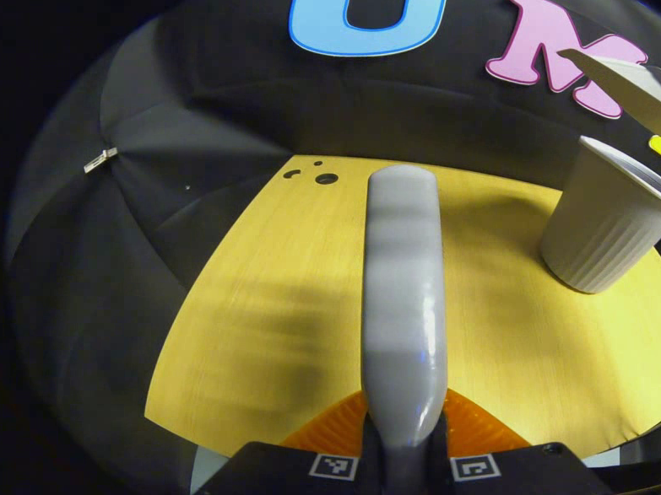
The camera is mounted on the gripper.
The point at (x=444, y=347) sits 0.10m from the camera.
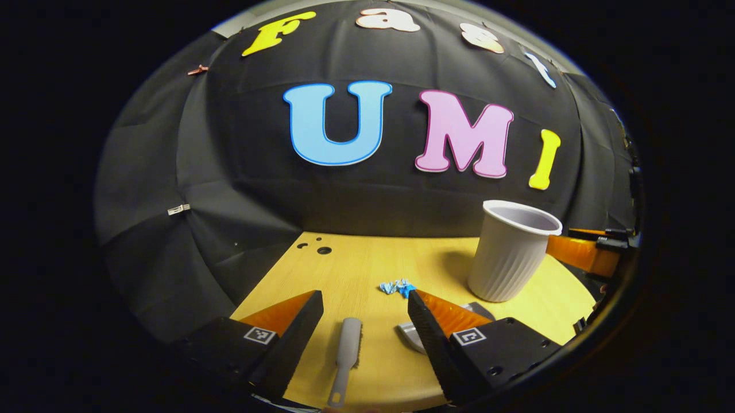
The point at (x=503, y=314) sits 0.29m from the camera.
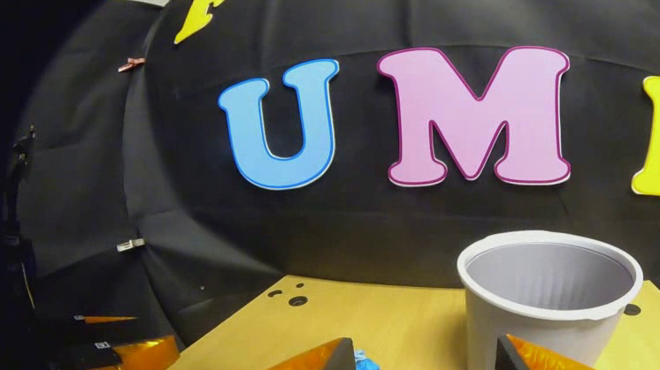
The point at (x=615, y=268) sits 0.20m from the camera.
